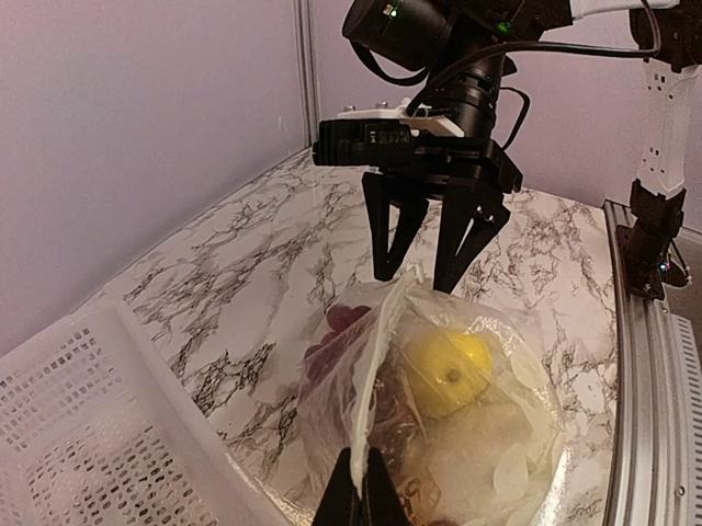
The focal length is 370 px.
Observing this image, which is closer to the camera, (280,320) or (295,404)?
(295,404)

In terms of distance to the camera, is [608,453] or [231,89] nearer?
[608,453]

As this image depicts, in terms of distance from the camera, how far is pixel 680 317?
1.301ft

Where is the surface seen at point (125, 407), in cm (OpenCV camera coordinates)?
(-25.3, 14.9, 33.1)

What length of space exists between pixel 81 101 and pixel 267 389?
18.93 inches

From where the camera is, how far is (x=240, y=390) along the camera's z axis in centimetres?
35.8

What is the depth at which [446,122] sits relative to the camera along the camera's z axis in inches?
8.42

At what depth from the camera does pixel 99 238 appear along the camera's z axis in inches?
19.37

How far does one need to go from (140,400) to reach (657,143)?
69.7 cm

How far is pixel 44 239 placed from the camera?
404 millimetres

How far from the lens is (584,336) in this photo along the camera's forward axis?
392mm

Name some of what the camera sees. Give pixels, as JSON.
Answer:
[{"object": "zipper", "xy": [368, 384]}]

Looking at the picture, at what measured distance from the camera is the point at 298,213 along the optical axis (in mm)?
636

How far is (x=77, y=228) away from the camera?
452 millimetres

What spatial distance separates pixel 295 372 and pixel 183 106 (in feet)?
1.650

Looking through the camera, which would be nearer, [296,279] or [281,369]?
[281,369]

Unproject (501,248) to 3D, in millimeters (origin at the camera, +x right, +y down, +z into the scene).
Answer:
(221, -34, 540)

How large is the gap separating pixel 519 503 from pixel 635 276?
0.466 meters
